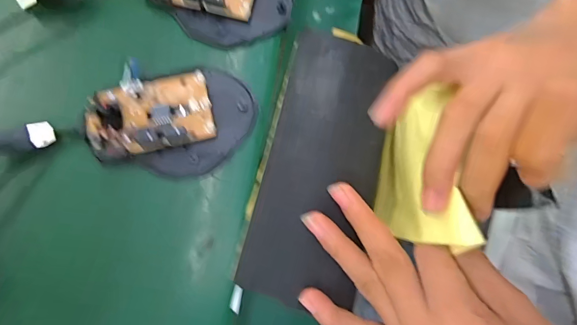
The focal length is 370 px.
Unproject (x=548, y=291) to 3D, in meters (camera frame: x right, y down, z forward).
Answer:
(0.233, 0.116, 0.333)

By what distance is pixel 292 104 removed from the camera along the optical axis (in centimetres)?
25.1

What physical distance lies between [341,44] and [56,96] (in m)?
0.21

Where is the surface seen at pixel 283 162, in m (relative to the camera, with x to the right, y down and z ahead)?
(-0.003, 0.000, 0.244)

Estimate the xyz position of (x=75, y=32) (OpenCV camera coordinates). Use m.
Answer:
(-0.161, -0.098, 0.279)

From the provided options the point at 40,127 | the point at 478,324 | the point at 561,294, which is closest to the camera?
the point at 478,324

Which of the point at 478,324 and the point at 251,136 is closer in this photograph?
the point at 478,324

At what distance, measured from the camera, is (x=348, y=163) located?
246mm

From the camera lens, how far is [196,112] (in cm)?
24.4

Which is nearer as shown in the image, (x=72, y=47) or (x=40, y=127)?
(x=40, y=127)

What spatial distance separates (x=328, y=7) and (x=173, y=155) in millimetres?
154

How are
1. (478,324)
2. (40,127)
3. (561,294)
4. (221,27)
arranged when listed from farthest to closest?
(561,294)
(221,27)
(40,127)
(478,324)

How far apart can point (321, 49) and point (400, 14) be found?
35.5cm

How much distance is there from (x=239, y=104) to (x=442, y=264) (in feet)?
0.52

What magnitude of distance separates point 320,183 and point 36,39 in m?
0.23

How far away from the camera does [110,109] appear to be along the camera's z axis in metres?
0.24

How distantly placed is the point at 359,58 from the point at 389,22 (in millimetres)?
367

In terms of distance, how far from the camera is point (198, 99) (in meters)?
0.25

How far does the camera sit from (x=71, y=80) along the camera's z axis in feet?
0.92

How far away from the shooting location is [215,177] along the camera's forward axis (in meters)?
0.24

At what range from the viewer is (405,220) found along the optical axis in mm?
244

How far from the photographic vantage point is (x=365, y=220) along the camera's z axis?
226 mm

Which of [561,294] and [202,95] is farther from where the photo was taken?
[561,294]
